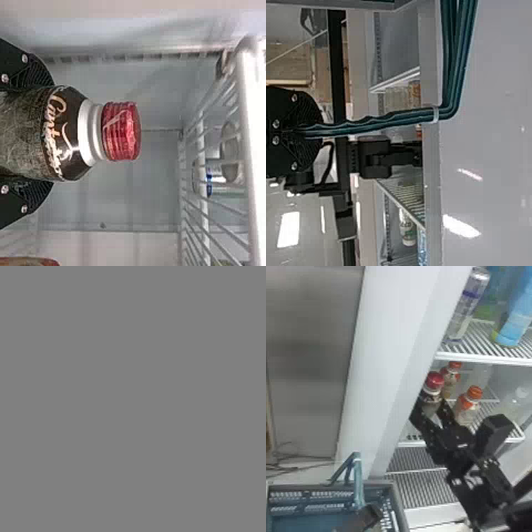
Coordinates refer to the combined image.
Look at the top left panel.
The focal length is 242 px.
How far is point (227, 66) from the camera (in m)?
0.169
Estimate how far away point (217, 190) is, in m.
0.302
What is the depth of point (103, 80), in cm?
23.0
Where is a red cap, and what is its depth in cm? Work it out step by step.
Position in the image: (121, 131)
Edge pixels: (120, 102), (120, 160)
Size in pixels = 160 − 102 = 58 px
Physical size ≈ 3.2 cm
Depth = focal length × physical size / size in pixels = 242 × 3.2 / 58 = 13.4 cm
